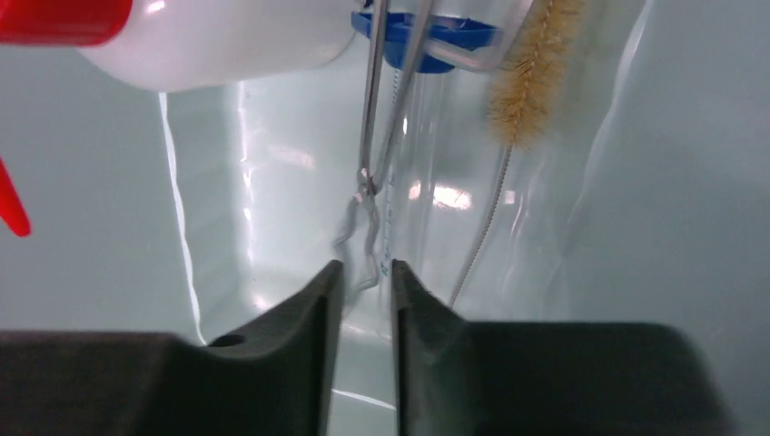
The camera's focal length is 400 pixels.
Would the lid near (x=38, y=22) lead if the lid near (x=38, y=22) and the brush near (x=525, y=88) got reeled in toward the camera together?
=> yes
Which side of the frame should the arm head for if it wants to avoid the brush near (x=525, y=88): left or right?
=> left
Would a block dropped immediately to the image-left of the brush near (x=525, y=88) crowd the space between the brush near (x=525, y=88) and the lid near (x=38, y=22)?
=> yes
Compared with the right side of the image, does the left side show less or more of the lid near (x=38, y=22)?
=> more
